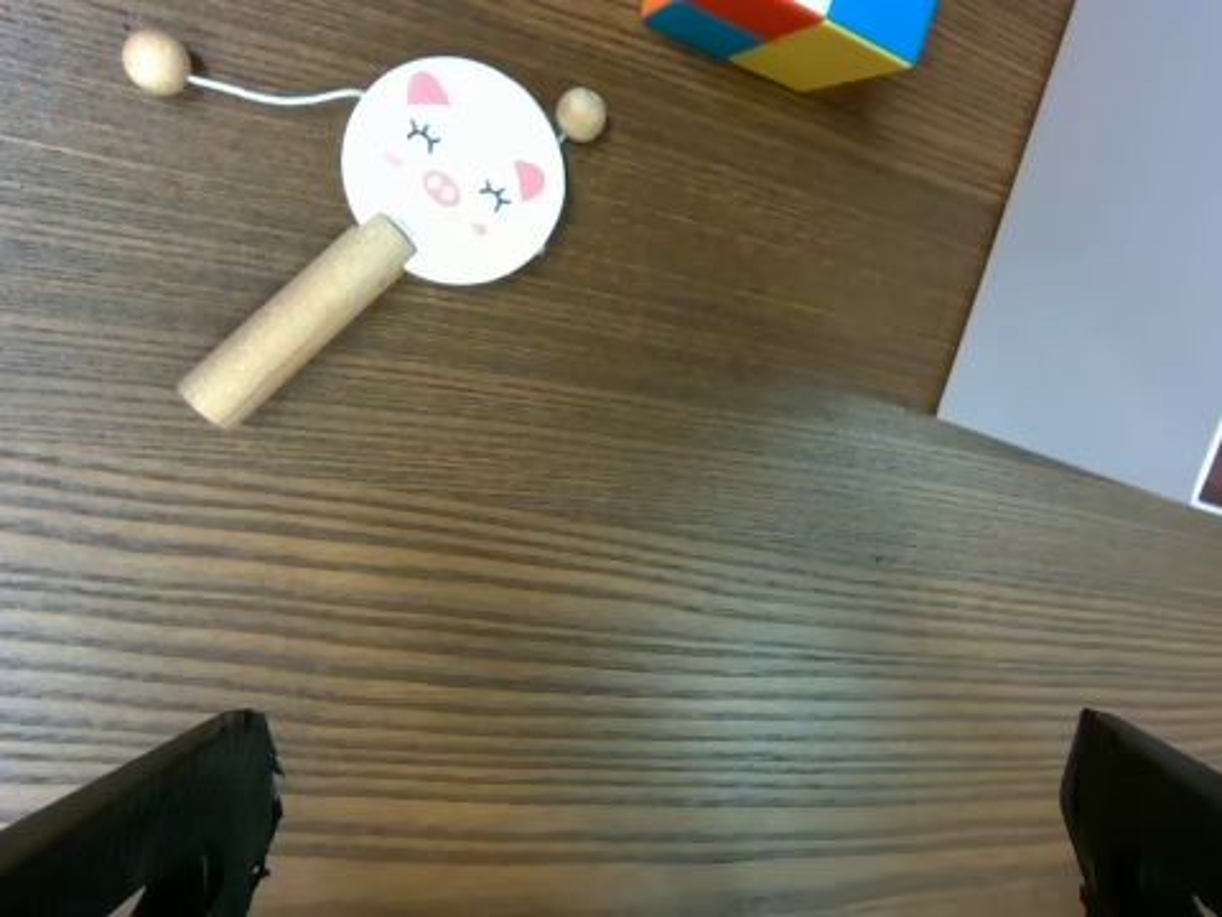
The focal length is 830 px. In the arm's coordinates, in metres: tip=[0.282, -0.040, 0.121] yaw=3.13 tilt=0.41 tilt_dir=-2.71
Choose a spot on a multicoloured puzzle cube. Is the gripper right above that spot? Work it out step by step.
Multicoloured puzzle cube: at (815, 42)
Spot straight below the gripper: (479, 451)
Offset right in the picture ~ 0.074 m
Offset up in the picture ~ 0.098 m
Picture right, in the arm's axes = (cos(yaw), sin(yaw)) = (cos(3.13), sin(3.13)) = (-1.000, 0.012)
Picture up, in the arm's axes = (-sin(yaw), cos(yaw)) = (-0.012, -1.000)
Move = offset right * picture right + offset up * picture up = 0.074 * (-1.000, 0.012) + 0.098 * (-0.012, -1.000) = (-0.075, -0.097) m
Target = tip + move = (0.282, -0.040) + (-0.075, -0.097) = (0.207, -0.137) m
Length of the move = sqrt((-0.075)**2 + (-0.097)**2) = 0.123 m
Lined up (within 0.02 m)? 0.123 >= 0.02, so no
